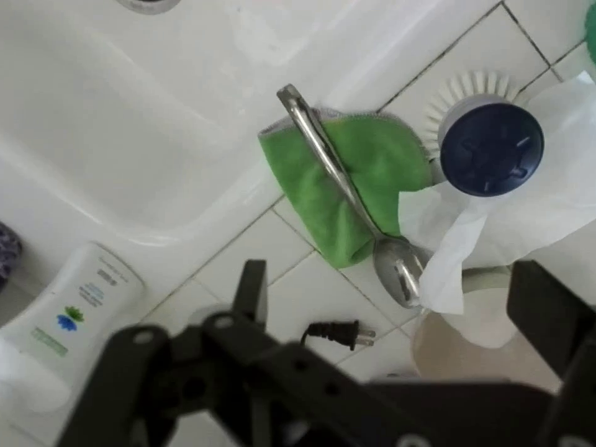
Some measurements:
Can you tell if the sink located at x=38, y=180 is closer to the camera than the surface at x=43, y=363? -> No
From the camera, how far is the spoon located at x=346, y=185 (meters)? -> 0.345 meters
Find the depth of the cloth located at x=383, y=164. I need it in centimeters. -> 34.1 centimeters
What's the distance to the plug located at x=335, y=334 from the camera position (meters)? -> 0.429 meters
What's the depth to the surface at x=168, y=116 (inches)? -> 22.0 inches
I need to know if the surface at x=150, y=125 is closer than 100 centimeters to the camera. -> Yes
